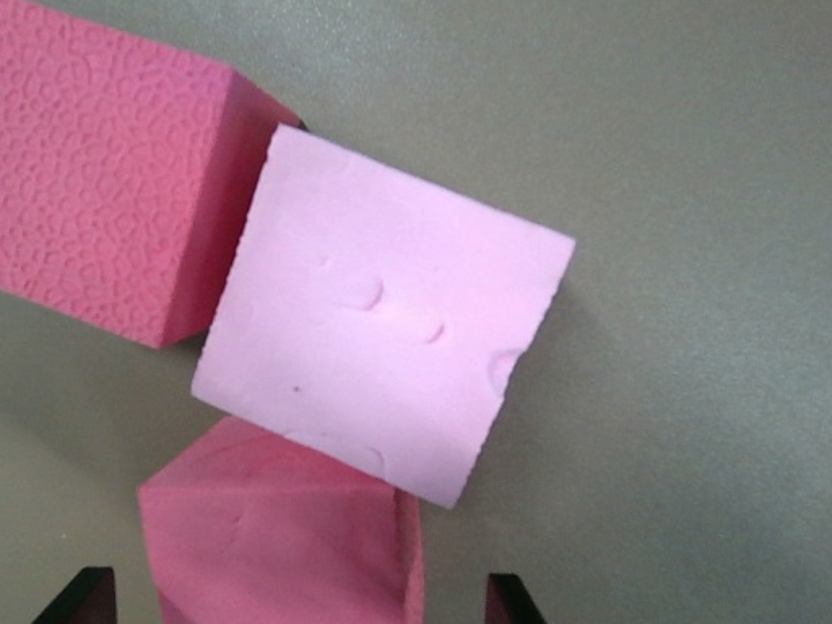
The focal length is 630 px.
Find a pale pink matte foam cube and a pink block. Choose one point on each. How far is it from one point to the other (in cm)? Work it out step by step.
Pale pink matte foam cube: at (385, 303), depth ≈ 12.6 cm
Pink block: at (103, 148), depth ≈ 12.9 cm
Gap in the image plane ≈ 6.6 cm
Depth gap = 12.9 - 12.6 = 0.3 cm
Total distance = sqrt(gap in the image plane^2 + depth gap^2) = sqrt(6.6^2 + 0.3^2) = 6.6 cm
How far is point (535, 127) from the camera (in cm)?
16.9
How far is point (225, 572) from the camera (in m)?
0.145
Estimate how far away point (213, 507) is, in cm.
14.2
